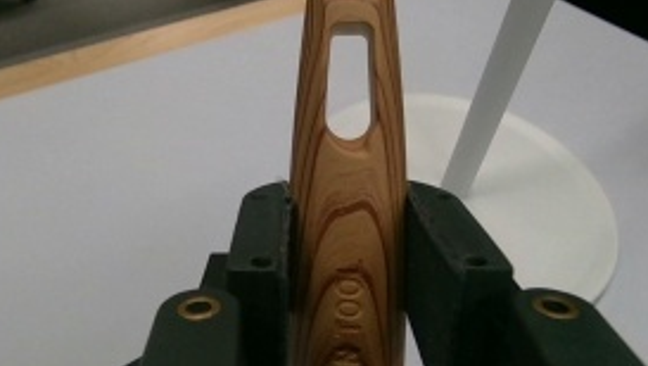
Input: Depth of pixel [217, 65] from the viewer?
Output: 44.1 cm
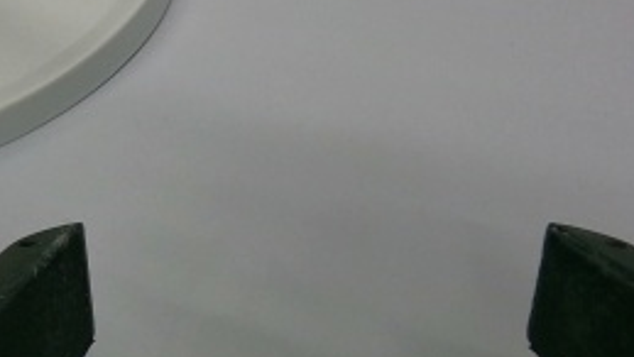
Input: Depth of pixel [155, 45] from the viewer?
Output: 18.0 cm
